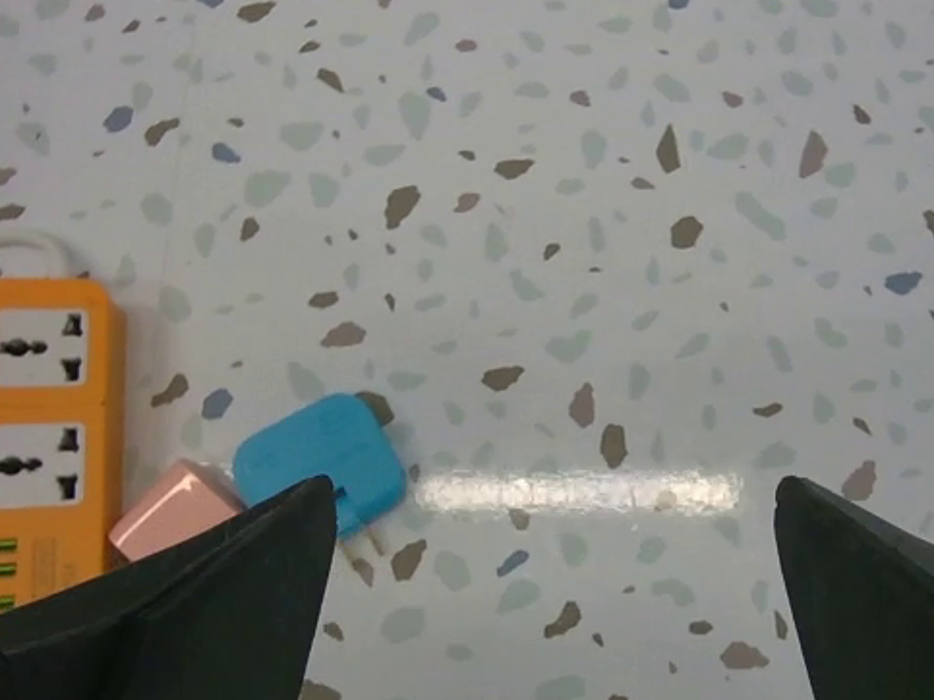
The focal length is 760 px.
Operator: To push the orange power strip away from the blue plug, should I put my hand on the left or right side of the orange power strip, as seen from the camera? Format: JSON
Robot: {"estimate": "right"}
Operator: To approach the orange power strip, should a gripper at the image's centre head left or right in the picture? Format: JSON
Robot: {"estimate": "left"}
